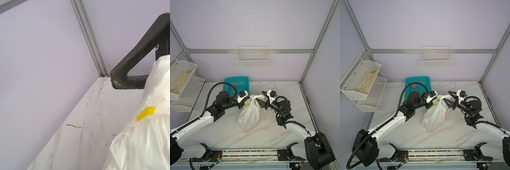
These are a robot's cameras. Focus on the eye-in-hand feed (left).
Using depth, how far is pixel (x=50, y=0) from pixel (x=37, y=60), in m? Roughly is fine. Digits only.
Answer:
0.20
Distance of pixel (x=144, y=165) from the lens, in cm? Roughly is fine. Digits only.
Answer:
7
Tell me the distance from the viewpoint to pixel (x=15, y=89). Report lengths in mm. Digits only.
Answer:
561
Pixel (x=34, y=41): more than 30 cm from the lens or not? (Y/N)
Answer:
Y
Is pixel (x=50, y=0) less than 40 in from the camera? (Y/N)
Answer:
Y
